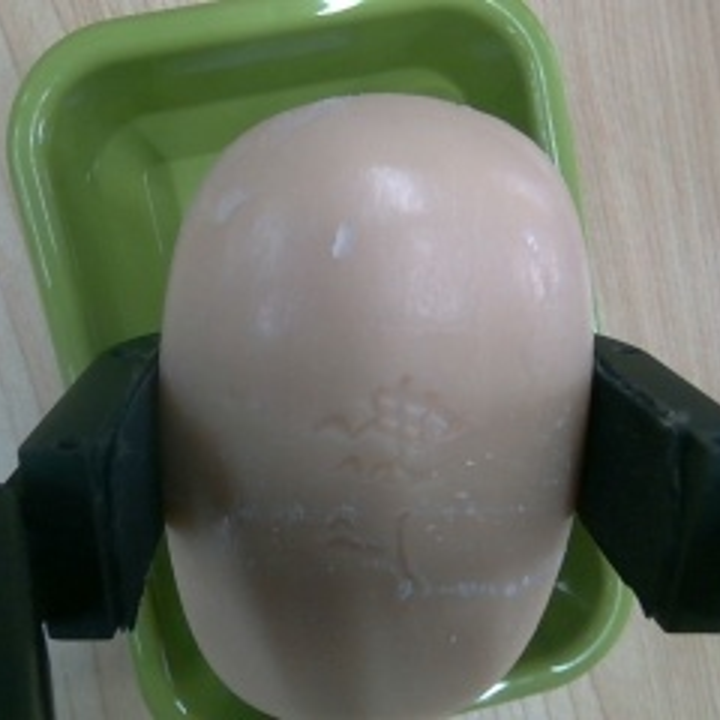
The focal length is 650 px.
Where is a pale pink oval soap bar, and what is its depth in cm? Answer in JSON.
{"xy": [370, 400], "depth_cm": 7.5}
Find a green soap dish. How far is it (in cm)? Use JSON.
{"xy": [154, 82], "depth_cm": 11.1}
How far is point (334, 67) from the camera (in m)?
0.120
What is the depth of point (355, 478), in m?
0.077
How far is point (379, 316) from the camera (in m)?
0.073
